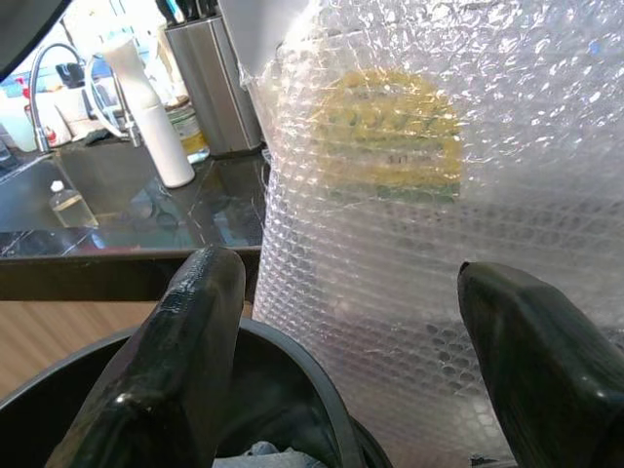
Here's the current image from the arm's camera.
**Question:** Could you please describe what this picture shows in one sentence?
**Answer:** Two dark gripper fingers are in front of a sheet of clear bubble wrap with something yellow showing on it or through it, beside a dark round bin and a kitchen counter with a sink.

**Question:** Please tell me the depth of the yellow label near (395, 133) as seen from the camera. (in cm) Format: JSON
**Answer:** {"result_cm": 18.0}

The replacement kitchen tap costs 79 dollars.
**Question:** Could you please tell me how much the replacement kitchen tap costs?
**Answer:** 79 dollars

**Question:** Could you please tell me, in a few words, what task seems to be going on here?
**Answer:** Possibly handling bubble wrap near a bin

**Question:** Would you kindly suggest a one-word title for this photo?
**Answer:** Packaging

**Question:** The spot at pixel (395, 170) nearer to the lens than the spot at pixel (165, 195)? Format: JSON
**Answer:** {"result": true}

